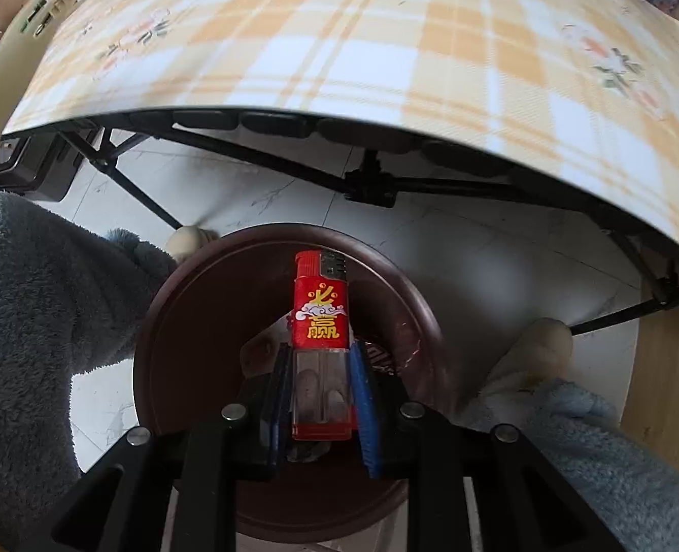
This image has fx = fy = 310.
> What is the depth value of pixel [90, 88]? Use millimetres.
Roughly 115 mm
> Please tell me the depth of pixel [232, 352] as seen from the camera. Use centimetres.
Roughly 35.6 cm
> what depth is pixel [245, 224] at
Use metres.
Roughly 0.631 m
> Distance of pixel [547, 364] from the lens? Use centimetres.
Roughly 40.3 cm
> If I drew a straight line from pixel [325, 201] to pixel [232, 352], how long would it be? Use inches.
Roughly 14.9 in
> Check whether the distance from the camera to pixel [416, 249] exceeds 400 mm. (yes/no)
Yes
